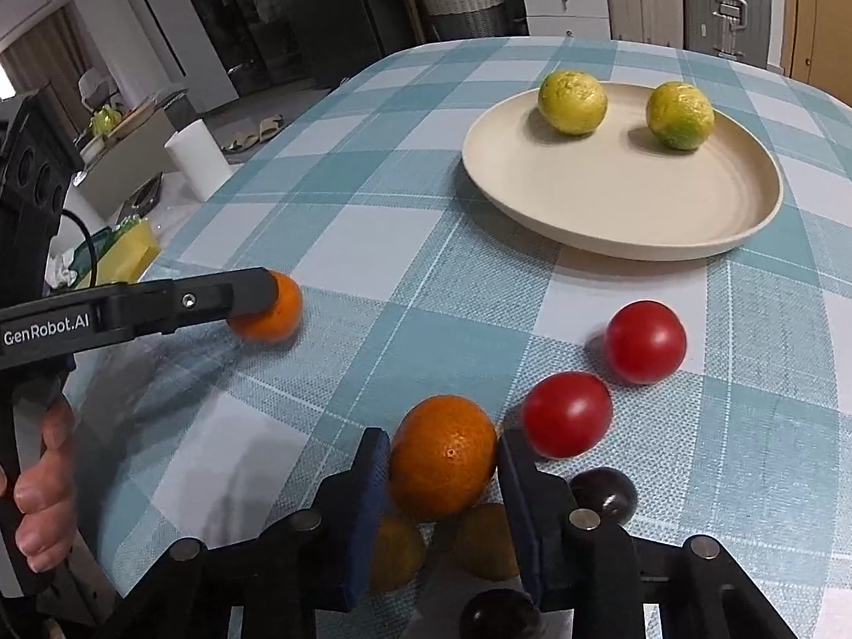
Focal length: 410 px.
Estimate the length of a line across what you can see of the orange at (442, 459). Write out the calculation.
Physical span ≈ 3.8 cm
Edge pixels: (442, 395), (442, 517)
Apparent span = 517 - 395 = 122 px
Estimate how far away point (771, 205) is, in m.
0.157
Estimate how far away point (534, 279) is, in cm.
19.8
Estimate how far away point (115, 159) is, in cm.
78.4
